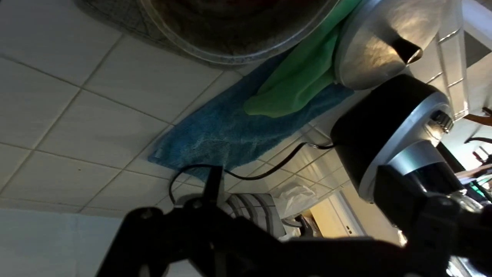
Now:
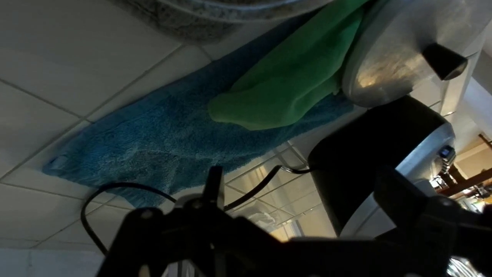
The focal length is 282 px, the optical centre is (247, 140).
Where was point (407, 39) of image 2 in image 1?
[373, 40]
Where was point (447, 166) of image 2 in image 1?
[445, 128]
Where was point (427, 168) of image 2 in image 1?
[423, 130]
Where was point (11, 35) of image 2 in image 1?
[136, 83]
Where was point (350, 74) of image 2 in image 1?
[338, 70]
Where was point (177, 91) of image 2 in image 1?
[223, 99]
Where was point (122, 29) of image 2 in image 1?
[189, 69]
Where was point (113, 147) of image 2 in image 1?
[188, 140]
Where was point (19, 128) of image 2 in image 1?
[137, 133]
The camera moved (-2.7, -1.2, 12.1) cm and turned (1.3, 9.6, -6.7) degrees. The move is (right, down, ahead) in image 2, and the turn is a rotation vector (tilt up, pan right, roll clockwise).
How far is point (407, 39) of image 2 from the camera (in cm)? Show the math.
Same point in image 1: (373, 40)
Lens distortion: small
Corrected for the turn = (373, 40) rotated by (-1.3, -9.6, 6.7) degrees = (329, 65)
Shift in x = 329 - 407 = -78 px
Pixels from centre = 329 - 247 = 82 px
Depth = (focal length * move right - pixels from centre * move ahead) / shift = (282 * (-2.7) - 82 * 12.1) / (-78) = (-761.4 - 992.2) / (-78) = -1753.6 / (-78) = 22.5 cm
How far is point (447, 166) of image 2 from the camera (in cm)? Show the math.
Same point in image 1: (445, 128)
Lens distortion: small
Corrected for the turn = (445, 128) rotated by (-1.3, -9.6, 6.7) degrees = (381, 154)
Shift in x = 381 - 447 = -66 px
Pixels from centre = 381 - 247 = 134 px
Depth = (focal length * move right - pixels from centre * move ahead) / shift = (282 * (-2.7) - 134 * 12.1) / (-66) = (-761.4 - 1621.4) / (-66) = -2382.8 / (-66) = 36.1 cm
